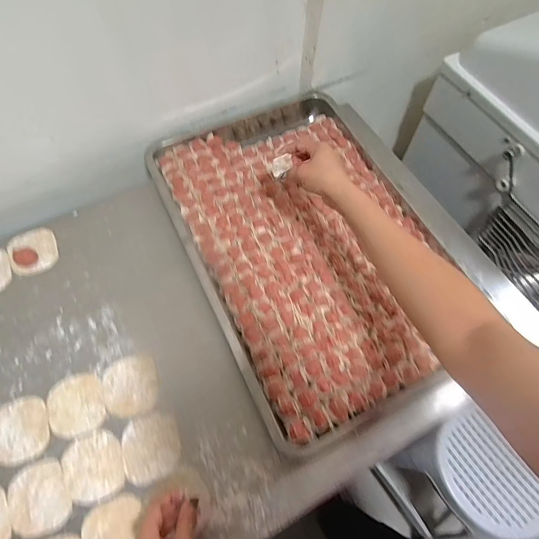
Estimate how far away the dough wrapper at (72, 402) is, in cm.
54.5
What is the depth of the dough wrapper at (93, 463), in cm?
51.1
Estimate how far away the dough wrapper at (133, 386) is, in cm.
56.0
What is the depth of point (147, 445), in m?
0.522
